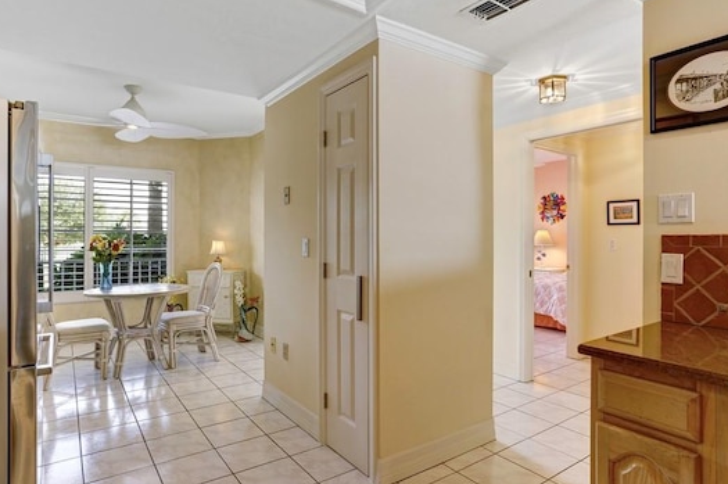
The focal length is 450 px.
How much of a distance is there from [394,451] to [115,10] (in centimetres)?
260

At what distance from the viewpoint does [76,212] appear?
17.5 ft

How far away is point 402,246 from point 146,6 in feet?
5.59

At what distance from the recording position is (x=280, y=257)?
3298mm

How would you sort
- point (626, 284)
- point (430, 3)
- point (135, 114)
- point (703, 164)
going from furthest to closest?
point (626, 284), point (135, 114), point (430, 3), point (703, 164)

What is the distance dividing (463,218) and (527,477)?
1.43m

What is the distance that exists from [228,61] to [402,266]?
1.70 metres

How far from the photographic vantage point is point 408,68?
7.85 feet

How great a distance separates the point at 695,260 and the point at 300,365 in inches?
89.7

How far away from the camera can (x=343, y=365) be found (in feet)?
8.42

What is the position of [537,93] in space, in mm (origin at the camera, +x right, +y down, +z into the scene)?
(1330, -1142, 3436)

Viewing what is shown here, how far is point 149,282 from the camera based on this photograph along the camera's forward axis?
5.78 m

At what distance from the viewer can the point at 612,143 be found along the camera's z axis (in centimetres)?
447

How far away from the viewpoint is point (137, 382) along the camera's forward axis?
12.8 feet

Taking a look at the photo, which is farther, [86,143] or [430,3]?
[86,143]

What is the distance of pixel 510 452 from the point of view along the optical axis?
8.66 ft

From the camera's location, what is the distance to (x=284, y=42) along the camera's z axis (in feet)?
8.17

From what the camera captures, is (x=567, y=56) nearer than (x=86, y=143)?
Yes

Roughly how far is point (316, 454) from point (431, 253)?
4.44ft

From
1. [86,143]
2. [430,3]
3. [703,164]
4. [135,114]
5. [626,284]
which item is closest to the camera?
[703,164]

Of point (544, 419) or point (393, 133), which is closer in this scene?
point (393, 133)

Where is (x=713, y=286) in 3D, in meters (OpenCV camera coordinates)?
(1.31, 0.17, 1.70)

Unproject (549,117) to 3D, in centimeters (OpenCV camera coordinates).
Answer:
(159, -107, 384)
